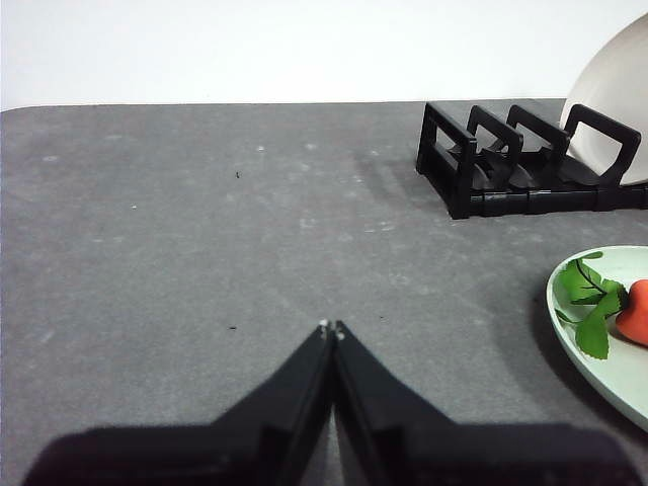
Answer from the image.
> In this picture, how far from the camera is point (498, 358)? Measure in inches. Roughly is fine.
11in
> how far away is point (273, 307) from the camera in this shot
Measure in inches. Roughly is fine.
13in
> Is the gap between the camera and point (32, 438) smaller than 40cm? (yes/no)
yes
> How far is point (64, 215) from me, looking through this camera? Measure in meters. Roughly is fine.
0.42m
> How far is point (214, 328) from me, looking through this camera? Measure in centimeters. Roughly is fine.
30cm
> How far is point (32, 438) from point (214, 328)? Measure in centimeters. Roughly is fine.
11cm
